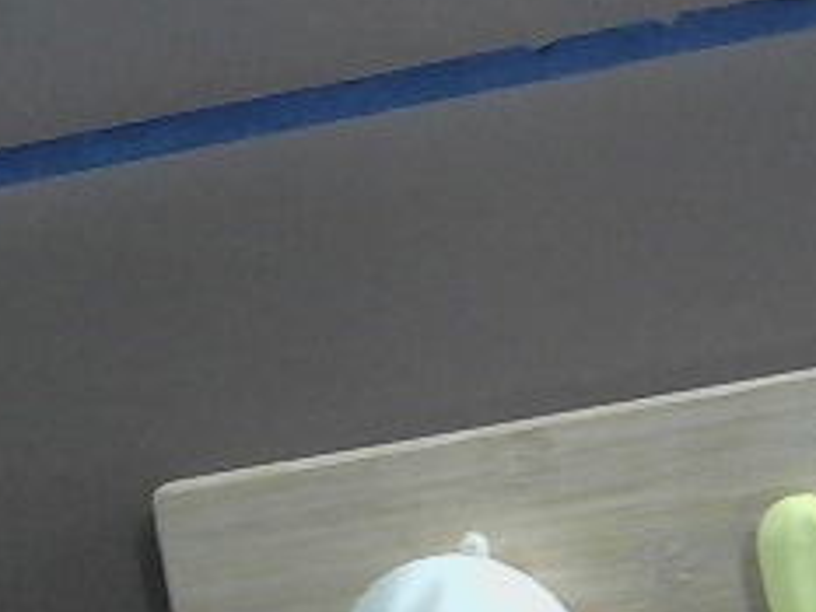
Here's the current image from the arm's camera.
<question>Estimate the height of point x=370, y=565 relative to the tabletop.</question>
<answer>0.016 metres</answer>
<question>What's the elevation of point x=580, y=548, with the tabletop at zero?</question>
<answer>0.016 metres</answer>
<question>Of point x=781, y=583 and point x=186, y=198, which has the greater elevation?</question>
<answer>Point x=781, y=583</answer>
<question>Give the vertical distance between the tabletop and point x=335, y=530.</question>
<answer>0.015 metres</answer>
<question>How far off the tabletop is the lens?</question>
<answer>0.413 metres</answer>
